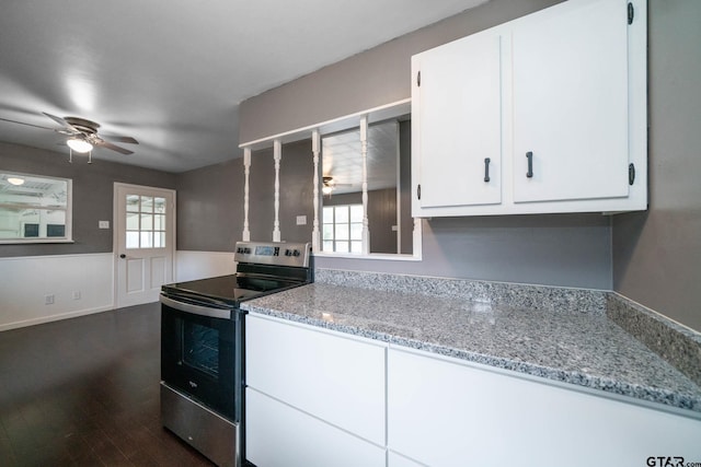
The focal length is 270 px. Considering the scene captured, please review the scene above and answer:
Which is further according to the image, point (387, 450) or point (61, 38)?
point (61, 38)

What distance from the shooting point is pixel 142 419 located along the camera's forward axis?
5.76ft

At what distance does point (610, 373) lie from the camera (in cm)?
64

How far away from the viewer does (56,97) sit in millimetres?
2254

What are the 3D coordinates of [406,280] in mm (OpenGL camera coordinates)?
(320, -267, -1514)

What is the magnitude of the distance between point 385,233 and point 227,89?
4149mm

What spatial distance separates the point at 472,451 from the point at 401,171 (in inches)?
87.2

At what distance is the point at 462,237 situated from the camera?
4.61 ft

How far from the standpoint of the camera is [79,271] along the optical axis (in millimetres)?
3943

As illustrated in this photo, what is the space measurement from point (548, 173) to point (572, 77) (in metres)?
0.33

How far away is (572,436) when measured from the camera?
2.18 feet

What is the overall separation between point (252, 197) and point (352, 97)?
2.69m

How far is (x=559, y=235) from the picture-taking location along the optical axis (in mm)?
1199

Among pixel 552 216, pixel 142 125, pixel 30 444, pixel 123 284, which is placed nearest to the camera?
pixel 552 216

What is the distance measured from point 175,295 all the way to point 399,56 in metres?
1.89

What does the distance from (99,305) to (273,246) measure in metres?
4.09

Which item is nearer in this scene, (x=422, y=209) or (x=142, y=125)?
(x=422, y=209)

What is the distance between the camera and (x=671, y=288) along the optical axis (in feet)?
2.44

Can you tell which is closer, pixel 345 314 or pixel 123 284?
pixel 345 314

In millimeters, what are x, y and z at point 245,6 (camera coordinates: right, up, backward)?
(-530, 1155, -1354)

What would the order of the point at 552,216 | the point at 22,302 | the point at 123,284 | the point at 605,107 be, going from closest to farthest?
the point at 605,107 < the point at 552,216 < the point at 22,302 < the point at 123,284

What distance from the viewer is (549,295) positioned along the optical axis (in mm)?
1183

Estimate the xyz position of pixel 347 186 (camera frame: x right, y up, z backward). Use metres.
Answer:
(-0.06, 1.07, -6.08)
